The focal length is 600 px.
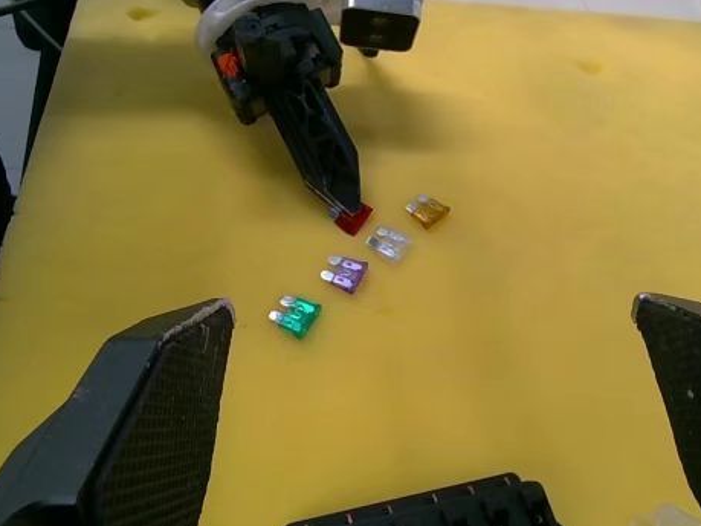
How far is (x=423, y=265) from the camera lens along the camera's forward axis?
0.309 metres

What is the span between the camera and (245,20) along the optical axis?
29.6 centimetres

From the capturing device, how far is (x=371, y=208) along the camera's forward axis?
31.9cm

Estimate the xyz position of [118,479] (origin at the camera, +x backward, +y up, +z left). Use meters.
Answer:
(-0.062, -0.022, 0.023)

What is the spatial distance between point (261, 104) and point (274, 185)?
43 mm

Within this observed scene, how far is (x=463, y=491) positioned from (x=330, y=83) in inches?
8.76

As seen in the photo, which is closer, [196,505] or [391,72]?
[196,505]

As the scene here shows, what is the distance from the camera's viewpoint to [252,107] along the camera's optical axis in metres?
0.320

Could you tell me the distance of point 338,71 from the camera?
32.2cm

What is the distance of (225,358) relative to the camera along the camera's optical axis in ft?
0.335

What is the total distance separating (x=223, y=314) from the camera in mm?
102

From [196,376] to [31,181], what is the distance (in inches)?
10.39

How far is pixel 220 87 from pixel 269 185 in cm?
8.1

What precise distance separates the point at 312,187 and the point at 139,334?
0.777 ft

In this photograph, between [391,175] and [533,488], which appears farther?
[391,175]

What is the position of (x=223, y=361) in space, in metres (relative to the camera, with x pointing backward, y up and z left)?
(-0.101, -0.016, 0.021)

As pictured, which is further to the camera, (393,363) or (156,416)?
(393,363)

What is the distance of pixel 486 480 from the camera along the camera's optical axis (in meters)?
0.222

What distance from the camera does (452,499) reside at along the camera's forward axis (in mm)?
214

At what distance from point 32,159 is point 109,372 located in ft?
0.934

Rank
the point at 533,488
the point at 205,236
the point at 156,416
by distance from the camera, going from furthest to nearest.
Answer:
1. the point at 205,236
2. the point at 533,488
3. the point at 156,416

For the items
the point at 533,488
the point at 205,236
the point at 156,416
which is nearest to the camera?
the point at 156,416

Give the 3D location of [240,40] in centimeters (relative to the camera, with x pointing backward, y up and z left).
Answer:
(-29.5, 10.8, 5.3)
